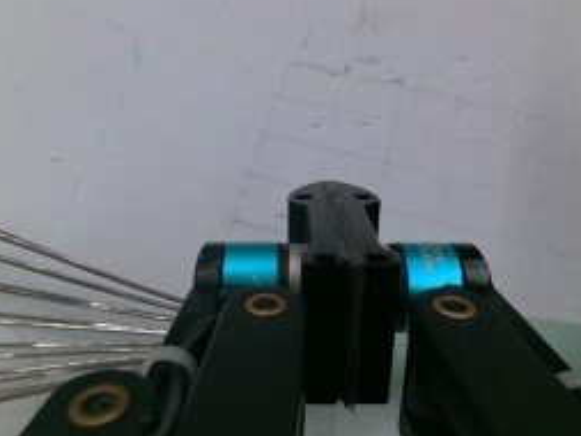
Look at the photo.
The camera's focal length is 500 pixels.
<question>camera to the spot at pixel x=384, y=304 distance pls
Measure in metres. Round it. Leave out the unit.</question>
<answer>0.08</answer>
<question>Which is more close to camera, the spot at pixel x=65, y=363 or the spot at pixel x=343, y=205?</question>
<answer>spot at pixel x=343, y=205</answer>
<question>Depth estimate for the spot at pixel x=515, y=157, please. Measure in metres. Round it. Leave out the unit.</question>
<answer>0.19</answer>
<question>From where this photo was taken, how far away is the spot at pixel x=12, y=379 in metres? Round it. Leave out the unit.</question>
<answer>0.15</answer>
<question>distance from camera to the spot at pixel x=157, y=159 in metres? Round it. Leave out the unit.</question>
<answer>0.18</answer>
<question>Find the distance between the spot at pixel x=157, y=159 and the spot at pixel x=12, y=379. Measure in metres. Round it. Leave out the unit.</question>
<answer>0.09</answer>
